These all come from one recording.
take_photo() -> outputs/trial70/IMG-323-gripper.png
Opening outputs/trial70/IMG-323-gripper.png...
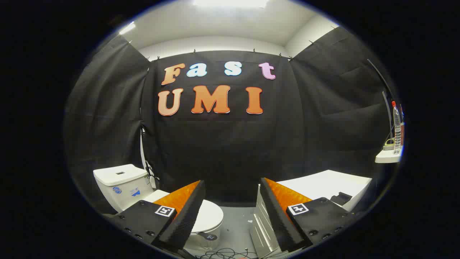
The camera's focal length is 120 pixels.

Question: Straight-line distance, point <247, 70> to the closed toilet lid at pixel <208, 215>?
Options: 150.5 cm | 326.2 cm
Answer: 150.5 cm

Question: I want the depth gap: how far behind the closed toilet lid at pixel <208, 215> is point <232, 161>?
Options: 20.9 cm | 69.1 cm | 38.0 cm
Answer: 69.1 cm

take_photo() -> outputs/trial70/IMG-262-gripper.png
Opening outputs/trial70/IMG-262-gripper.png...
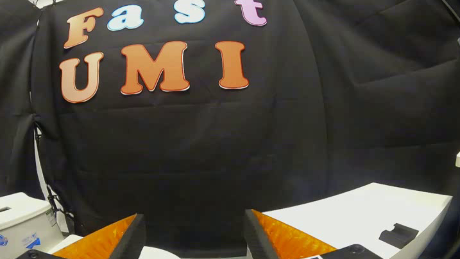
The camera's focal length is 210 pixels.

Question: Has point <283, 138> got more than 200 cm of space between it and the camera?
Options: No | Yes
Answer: No

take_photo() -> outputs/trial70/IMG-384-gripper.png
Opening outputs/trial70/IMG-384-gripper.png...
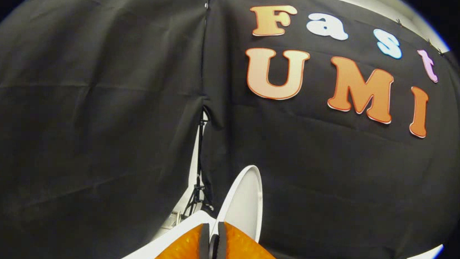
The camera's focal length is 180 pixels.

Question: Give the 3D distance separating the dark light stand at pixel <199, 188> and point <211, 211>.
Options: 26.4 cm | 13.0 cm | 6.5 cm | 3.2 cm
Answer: 26.4 cm

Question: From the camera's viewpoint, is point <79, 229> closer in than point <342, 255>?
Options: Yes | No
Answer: Yes

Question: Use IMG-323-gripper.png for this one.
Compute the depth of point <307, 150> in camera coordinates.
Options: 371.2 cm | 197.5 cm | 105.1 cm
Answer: 105.1 cm

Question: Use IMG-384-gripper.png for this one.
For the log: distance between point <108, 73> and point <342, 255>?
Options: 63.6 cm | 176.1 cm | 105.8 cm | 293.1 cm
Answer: 176.1 cm

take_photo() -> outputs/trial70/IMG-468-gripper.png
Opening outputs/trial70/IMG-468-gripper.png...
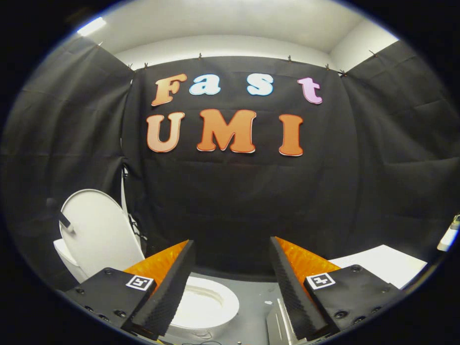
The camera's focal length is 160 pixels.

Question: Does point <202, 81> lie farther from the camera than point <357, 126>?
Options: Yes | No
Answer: Yes

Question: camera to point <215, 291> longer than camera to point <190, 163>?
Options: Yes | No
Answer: No

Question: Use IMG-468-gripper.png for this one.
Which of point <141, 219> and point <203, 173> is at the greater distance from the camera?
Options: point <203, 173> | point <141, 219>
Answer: point <141, 219>

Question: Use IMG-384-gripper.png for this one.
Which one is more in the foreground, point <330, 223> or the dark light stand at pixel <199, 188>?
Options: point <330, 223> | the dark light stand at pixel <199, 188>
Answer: point <330, 223>

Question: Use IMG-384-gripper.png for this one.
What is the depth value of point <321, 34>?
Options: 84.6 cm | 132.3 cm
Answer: 84.6 cm

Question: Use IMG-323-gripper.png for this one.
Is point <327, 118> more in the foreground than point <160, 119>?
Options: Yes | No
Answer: Yes

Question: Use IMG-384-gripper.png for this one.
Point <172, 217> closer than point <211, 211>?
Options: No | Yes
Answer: Yes

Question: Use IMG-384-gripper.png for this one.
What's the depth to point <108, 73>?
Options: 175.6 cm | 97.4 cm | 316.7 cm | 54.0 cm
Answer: 54.0 cm

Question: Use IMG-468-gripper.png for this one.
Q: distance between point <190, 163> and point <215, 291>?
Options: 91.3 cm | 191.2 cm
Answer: 91.3 cm

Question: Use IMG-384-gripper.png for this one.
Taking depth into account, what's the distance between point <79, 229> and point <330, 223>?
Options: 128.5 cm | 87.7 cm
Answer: 128.5 cm

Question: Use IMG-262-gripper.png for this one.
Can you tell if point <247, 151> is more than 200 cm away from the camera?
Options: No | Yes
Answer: No

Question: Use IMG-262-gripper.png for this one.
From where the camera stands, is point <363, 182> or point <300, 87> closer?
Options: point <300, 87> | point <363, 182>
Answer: point <363, 182>

